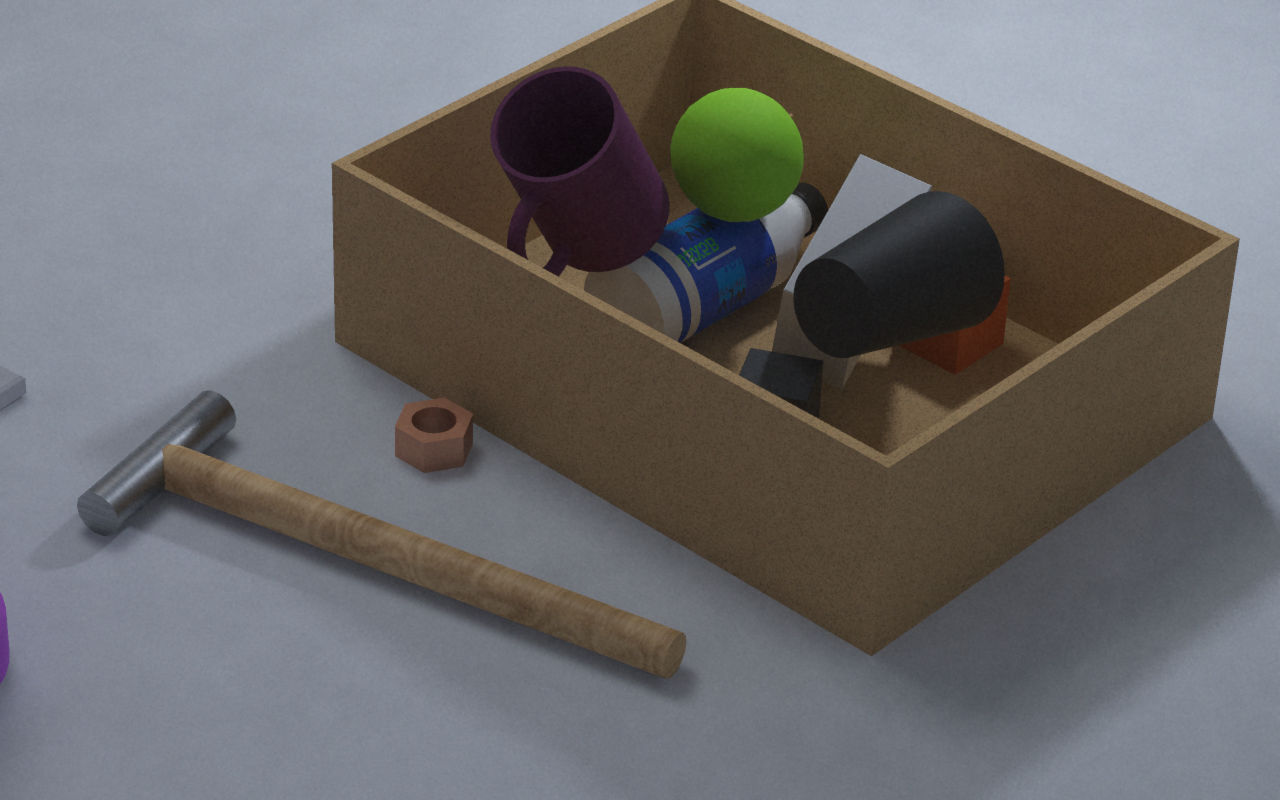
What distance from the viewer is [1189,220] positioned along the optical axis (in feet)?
6.559

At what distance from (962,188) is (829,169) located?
0.338ft

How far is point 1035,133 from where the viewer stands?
7.557ft

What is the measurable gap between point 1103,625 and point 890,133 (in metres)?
0.370

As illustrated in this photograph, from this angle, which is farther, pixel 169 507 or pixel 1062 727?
pixel 169 507

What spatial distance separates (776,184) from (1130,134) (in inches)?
13.88

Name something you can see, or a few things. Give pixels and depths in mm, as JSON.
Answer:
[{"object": "hammer", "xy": [362, 539], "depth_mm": 1903}, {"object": "mug", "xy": [591, 198], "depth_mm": 1983}]

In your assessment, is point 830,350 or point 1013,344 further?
point 1013,344

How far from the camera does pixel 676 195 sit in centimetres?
222.3

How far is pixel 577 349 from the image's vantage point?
1935 mm

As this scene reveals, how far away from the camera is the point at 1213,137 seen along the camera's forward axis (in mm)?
2307

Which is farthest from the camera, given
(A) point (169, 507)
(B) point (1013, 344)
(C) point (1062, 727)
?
(B) point (1013, 344)

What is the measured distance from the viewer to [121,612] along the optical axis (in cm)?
188.0

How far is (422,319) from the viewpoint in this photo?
2.020m

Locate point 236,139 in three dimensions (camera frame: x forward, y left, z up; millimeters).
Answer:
(2266, 251, 162)

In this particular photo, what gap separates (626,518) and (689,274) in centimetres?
16.8

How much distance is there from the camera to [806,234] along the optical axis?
2.152 metres

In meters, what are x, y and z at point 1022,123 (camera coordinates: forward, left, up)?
(2.313, -0.242, 0.175)
